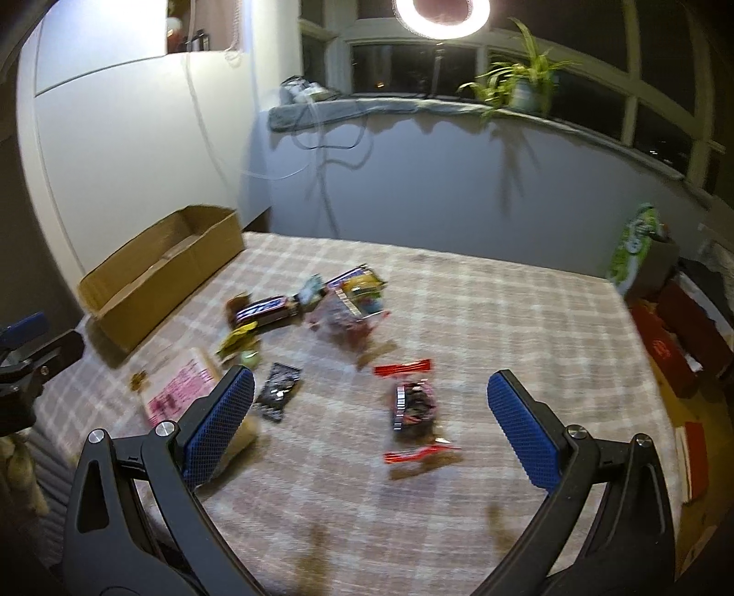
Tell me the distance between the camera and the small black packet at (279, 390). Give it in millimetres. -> 217
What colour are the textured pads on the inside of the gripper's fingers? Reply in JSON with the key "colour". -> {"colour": "blue"}
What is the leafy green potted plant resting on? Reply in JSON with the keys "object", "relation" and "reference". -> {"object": "potted plant", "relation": "on", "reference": "window sill"}
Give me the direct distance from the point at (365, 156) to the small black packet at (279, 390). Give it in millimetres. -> 658
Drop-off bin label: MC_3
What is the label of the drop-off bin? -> MC_3
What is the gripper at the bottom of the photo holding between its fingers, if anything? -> Nothing, it's open and empty
